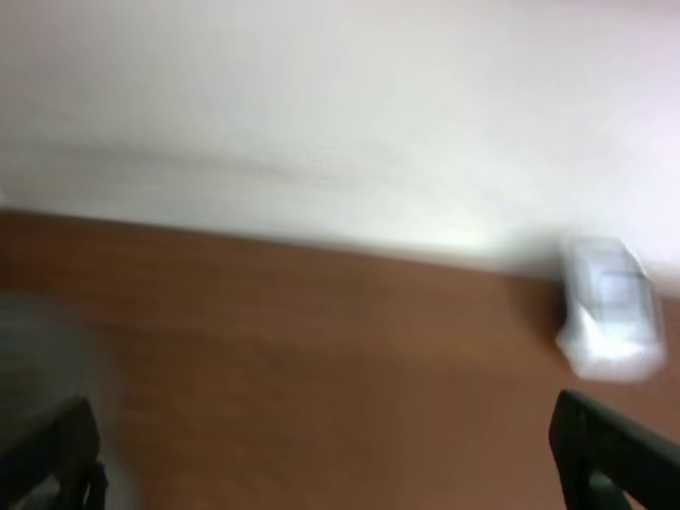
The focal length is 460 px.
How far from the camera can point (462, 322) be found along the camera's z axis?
23.23 inches

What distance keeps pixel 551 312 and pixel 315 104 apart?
1.339 ft

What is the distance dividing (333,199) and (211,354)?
0.779 feet

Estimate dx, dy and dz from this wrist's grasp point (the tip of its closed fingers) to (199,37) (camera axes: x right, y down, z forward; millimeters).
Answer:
(-124, -231, 317)

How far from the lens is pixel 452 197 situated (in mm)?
559

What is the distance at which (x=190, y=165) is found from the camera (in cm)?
54.0

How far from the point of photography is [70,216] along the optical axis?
24.60 inches

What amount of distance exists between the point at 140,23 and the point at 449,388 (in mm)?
493

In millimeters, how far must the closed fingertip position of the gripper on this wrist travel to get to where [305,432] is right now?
429

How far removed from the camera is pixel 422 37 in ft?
1.305

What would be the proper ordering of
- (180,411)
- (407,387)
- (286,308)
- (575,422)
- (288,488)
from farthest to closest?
(286,308)
(407,387)
(180,411)
(288,488)
(575,422)

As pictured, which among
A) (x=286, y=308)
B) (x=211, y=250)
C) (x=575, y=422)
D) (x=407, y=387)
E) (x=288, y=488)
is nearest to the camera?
(x=575, y=422)

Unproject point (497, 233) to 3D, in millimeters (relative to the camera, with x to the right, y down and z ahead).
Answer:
(206, -29, 608)

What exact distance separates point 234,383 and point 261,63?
0.339 metres

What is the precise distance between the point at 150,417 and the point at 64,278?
221 millimetres

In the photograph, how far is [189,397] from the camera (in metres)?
0.501

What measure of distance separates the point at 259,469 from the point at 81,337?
0.259 meters

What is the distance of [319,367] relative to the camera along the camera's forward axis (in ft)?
1.763

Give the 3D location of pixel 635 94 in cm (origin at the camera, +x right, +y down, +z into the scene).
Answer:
(27.3, -14.9, 42.8)

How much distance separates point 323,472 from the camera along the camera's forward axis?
0.472m

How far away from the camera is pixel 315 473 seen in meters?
0.470

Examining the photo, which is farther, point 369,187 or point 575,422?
point 369,187

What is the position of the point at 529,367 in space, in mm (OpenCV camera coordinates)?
(229, 137, 563)

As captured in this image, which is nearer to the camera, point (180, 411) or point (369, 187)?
point (180, 411)

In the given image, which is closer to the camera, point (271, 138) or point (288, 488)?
point (288, 488)

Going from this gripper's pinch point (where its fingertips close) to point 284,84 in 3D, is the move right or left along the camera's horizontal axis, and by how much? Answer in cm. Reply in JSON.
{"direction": "left", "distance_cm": 5.1}

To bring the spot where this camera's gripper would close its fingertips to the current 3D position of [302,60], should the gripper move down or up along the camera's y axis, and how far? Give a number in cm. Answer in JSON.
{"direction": "up", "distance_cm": 21.4}
